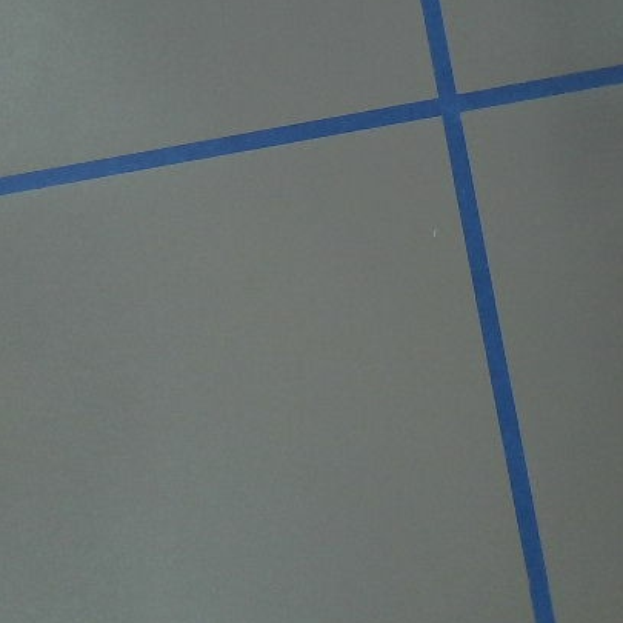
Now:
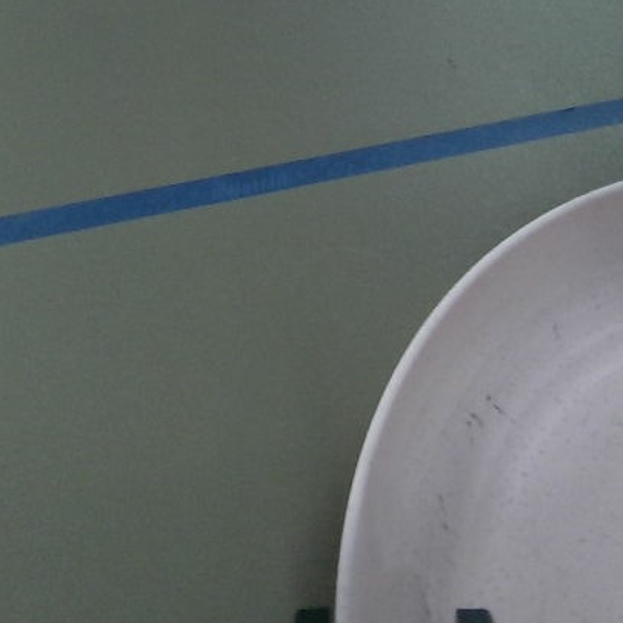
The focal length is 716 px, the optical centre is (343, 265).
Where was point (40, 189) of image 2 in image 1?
[558, 59]
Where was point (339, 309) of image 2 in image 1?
out of view
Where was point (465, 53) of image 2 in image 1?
out of view
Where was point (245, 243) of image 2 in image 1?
out of view
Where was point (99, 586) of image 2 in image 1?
[611, 273]
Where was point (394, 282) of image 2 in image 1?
out of view
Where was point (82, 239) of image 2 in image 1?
[585, 93]
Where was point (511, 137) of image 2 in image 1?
out of view
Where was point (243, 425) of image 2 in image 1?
out of view
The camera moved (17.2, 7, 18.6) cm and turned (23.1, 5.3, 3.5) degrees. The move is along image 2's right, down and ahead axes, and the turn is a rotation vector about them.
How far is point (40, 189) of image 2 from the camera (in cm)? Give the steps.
In image 1: (558, 59)
Lens distortion: small
Without the rotation = (558, 59) rotated by (-23.1, -5.3, -3.5) degrees = (477, 345)
Shift in x = 477 − 40 = 437 px
Pixels from centre = 477 − 343 = 134 px
Depth = (focal length × move right − pixels from centre × move ahead) / shift = (716 × 17.2 − 134 × 18.6) / 437 = (12315.2 − 2492.4) / 437 = 9822.8 / 437 = 22.5 cm
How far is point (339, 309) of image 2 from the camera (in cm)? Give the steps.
In image 1: out of view, so can't triangulate
Depth ≈ 20.9 cm
